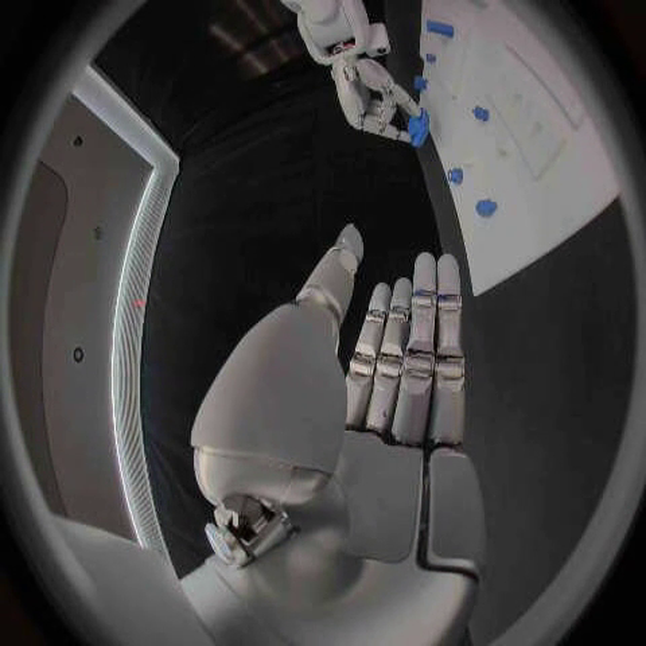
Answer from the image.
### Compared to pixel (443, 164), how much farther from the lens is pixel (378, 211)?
Around 14.5 in.

